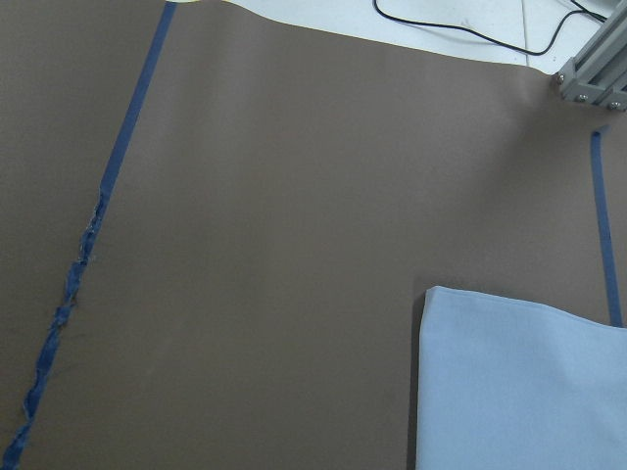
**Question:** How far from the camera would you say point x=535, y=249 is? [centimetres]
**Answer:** 36.4 centimetres

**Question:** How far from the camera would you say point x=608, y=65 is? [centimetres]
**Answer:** 38.6 centimetres

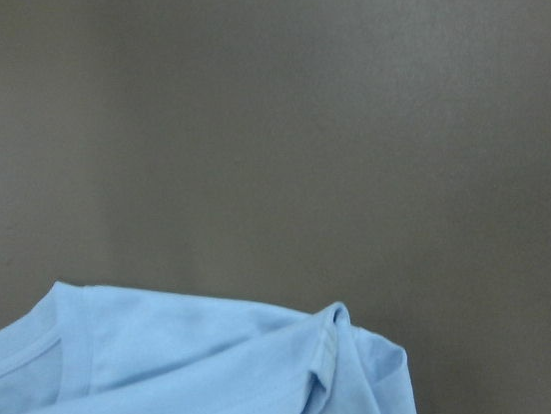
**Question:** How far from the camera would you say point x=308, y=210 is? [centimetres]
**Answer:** 23.2 centimetres

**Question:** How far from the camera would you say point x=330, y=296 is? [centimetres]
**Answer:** 22.3 centimetres

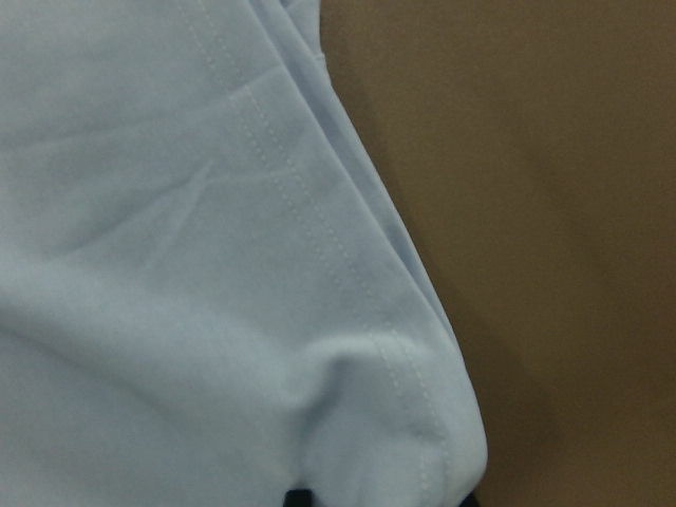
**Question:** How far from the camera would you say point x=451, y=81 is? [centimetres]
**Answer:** 15.4 centimetres

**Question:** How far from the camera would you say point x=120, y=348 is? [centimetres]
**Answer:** 14.4 centimetres

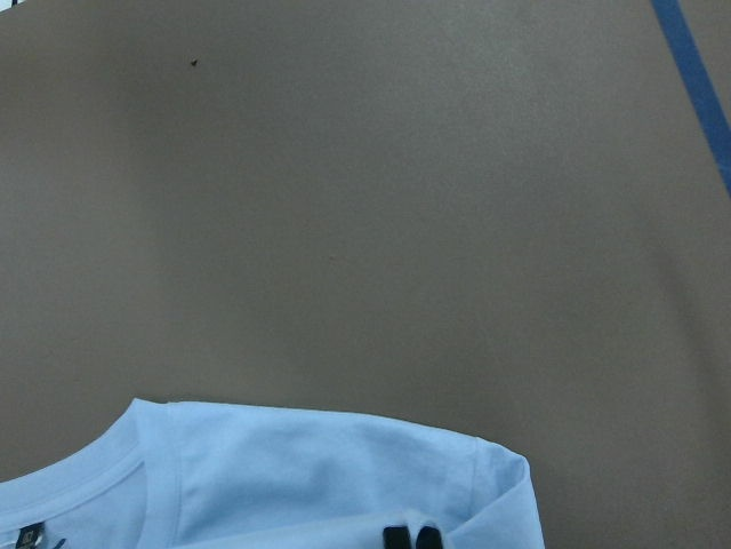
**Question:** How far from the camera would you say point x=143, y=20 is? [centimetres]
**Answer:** 28.5 centimetres

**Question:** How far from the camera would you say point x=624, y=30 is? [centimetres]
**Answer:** 23.2 centimetres

